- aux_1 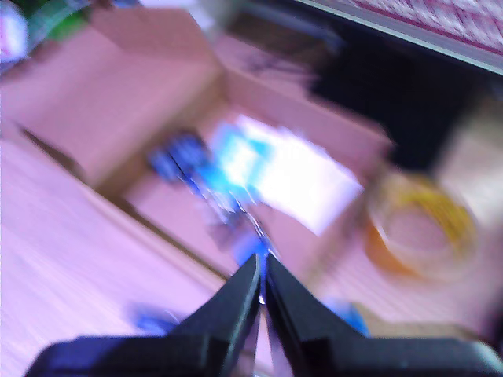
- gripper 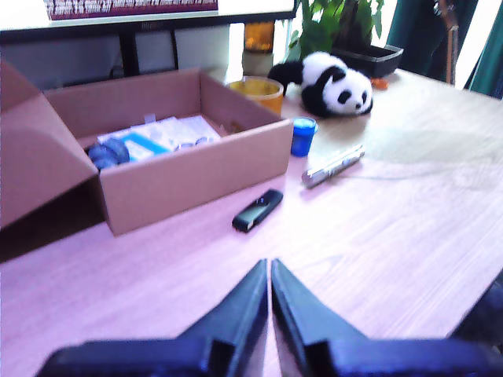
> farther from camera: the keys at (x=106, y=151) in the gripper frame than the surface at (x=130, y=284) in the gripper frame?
yes
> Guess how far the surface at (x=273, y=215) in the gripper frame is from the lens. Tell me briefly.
Approximately 0.354 m.
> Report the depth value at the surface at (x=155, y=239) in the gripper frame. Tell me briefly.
0.316 m.
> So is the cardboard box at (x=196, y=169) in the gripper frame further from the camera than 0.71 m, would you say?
no
